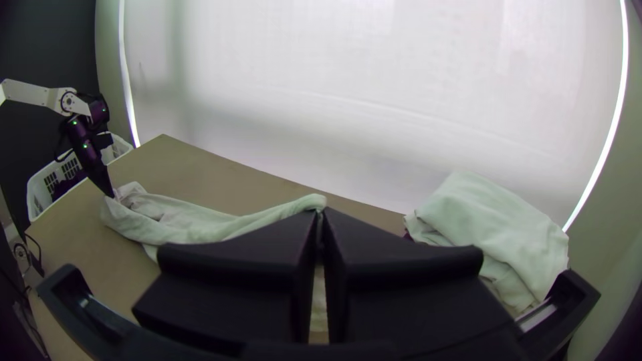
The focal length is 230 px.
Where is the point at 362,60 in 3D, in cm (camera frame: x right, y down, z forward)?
(8.7, -19.6, 45.2)

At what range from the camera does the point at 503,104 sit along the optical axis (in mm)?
373

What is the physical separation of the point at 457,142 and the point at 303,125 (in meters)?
0.37

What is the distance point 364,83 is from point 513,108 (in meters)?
0.35

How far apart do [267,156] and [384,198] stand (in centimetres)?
34.6

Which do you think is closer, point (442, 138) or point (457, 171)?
point (457, 171)

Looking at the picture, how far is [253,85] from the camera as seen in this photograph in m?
0.57

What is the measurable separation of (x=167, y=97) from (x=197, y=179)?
0.42m

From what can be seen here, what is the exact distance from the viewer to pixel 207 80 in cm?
61.1

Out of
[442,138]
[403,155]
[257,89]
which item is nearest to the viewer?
[442,138]

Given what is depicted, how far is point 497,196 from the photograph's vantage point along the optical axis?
0.29m

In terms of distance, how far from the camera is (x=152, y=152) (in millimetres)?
618

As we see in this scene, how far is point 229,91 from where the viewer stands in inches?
23.67

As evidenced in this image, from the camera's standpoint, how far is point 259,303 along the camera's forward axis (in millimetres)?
34

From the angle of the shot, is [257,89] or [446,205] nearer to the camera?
[446,205]

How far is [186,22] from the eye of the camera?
0.54m

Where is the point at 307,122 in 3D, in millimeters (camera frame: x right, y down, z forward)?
(-35, -76, 562)
